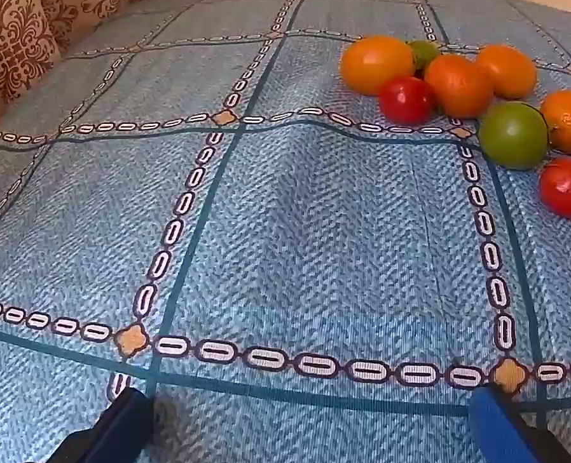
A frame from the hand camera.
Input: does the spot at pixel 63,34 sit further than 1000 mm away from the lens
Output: no
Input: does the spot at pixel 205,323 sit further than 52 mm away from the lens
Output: yes
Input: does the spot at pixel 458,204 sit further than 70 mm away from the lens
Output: yes
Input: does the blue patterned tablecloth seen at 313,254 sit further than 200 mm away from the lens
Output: no
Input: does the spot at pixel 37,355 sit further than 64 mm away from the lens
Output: yes
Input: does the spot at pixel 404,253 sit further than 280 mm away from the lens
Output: no
